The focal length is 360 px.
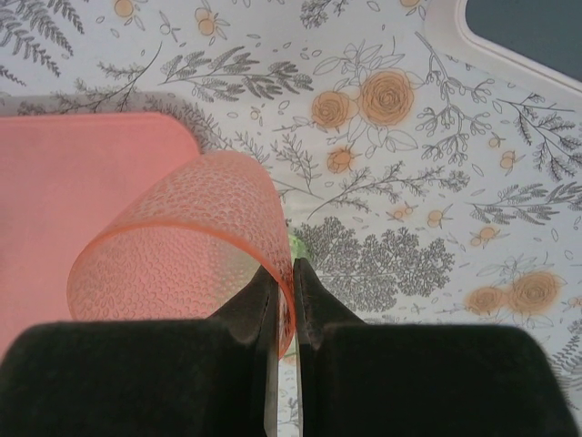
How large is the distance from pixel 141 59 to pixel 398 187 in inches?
8.50

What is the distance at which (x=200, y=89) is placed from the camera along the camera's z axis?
0.864ft

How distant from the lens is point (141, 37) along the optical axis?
0.251 metres

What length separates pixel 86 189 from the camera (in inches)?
11.59

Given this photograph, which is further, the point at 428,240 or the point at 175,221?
the point at 428,240

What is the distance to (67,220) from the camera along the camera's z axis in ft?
1.004

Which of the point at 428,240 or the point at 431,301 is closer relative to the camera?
the point at 428,240

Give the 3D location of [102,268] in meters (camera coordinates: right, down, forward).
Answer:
(-0.069, 0.018, 0.129)

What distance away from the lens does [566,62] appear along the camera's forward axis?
195 mm

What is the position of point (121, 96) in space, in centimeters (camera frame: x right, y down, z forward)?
(-12.9, -9.0, 26.7)

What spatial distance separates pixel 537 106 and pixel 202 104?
247mm

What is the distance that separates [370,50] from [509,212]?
17.2 centimetres

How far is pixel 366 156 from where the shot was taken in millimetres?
277

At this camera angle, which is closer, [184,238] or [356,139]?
[184,238]

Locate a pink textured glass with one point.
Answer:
[183,250]

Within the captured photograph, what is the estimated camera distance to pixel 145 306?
5.68 inches

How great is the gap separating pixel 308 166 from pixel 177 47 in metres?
0.127

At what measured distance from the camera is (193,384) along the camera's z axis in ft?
0.120
